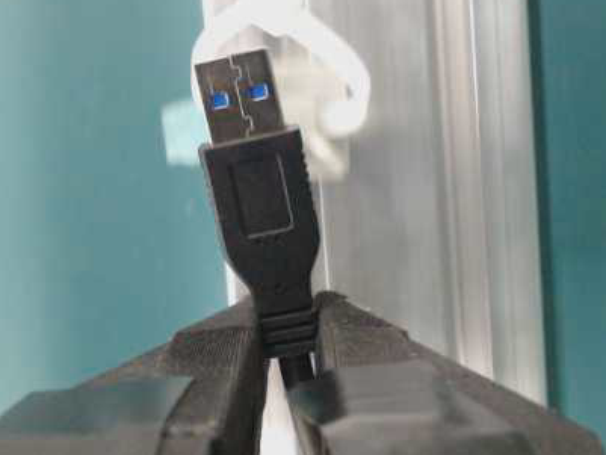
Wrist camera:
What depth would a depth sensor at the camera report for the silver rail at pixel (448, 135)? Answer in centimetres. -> Roughly 18.6 cm.
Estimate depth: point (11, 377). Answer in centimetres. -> Roughly 20.9 cm.
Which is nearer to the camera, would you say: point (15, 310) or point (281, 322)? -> Point (281, 322).
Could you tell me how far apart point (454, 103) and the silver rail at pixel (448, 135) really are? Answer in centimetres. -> Roughly 0.6 cm.
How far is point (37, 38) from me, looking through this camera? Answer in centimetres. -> Roughly 20.5 cm.
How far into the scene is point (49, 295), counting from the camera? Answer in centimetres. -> Roughly 20.8 cm.
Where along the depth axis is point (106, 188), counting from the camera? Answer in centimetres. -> Roughly 20.7 cm.
